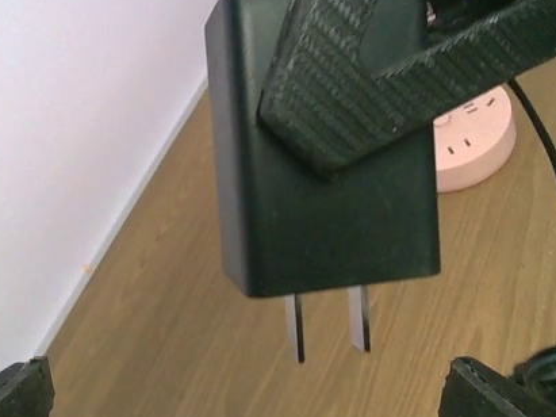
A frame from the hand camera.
[request] Which object lies further away from the lens, the point at (x=85, y=11) or the point at (x=218, y=91)?
A) the point at (x=218, y=91)
B) the point at (x=85, y=11)
[reply] B)
[request] What's the depth to the point at (x=405, y=312)?
A) 23.7cm
B) 37.6cm
[reply] B)
[request] Can you tell how far the point at (x=33, y=91) is from the camera?
A) 21.8cm
B) 48.7cm
C) 32.6cm
D) 72.8cm
[reply] B)
[request] Does the point at (x=399, y=401) or the point at (x=149, y=144) sit farther from the camera?
A) the point at (x=399, y=401)
B) the point at (x=149, y=144)
[reply] B)
[request] What's the depth to the point at (x=134, y=298)?
A) 11.6cm
B) 101.8cm
C) 24.0cm
D) 49.4cm
[reply] D)
